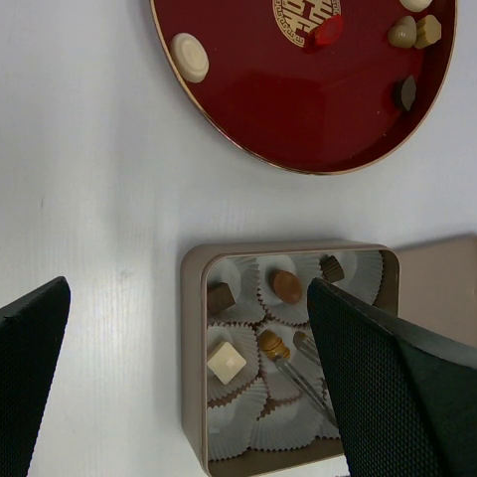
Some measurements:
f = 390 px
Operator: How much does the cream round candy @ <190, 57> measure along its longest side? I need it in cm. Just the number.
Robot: 3.8
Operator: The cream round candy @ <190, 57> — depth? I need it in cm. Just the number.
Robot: 30.5
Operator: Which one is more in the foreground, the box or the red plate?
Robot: red plate
